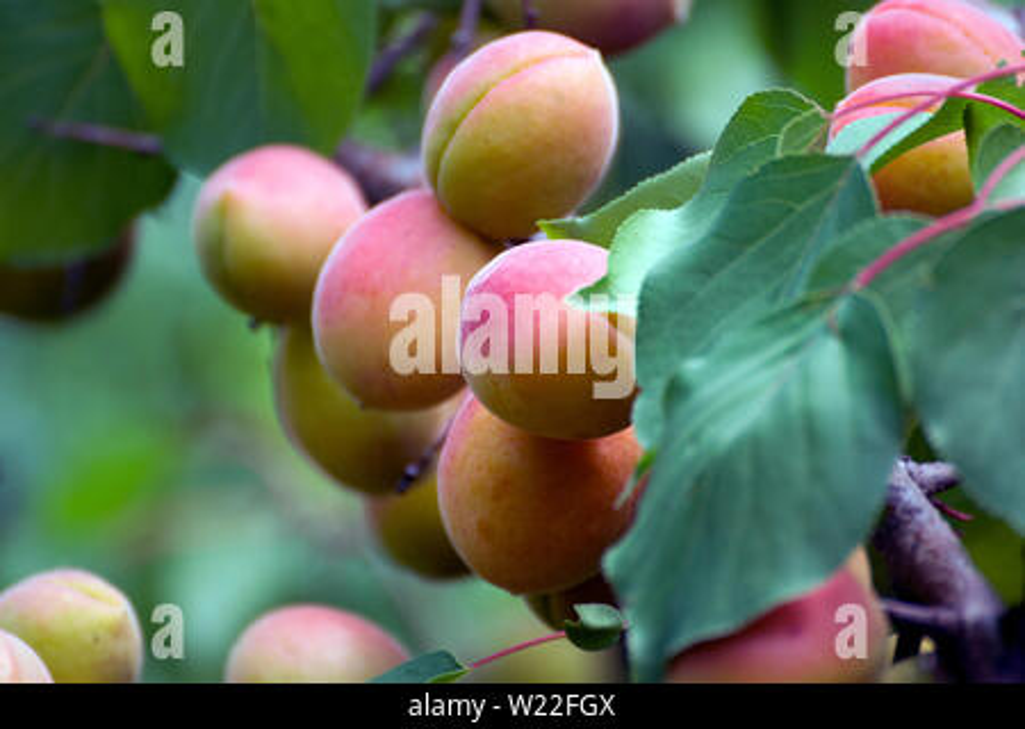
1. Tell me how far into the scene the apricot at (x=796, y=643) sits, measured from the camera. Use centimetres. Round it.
Around 46 centimetres.
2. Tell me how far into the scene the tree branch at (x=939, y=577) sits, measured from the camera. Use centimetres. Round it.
Around 46 centimetres.
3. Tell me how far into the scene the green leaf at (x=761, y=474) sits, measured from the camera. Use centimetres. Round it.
Around 42 centimetres.
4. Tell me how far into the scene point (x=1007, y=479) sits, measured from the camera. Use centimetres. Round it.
Around 42 centimetres.
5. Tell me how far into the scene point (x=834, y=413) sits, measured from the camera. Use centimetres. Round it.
Around 42 centimetres.
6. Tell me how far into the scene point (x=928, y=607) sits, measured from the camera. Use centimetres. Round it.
Around 46 centimetres.
